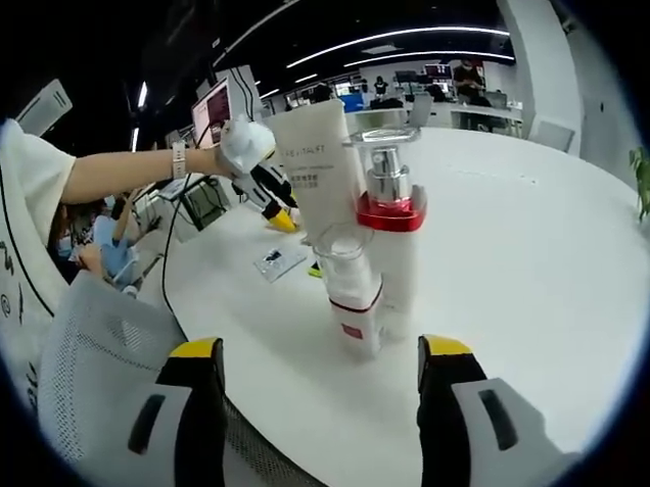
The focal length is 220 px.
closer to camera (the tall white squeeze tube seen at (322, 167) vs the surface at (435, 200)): The tall white squeeze tube seen at (322, 167)
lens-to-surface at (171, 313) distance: 27.4 centimetres
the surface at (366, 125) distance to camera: 242.7 centimetres
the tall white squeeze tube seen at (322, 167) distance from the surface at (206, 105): 72.8 centimetres
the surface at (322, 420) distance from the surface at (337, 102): 21.8 centimetres
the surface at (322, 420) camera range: 13.1 centimetres
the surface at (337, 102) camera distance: 9.4 centimetres
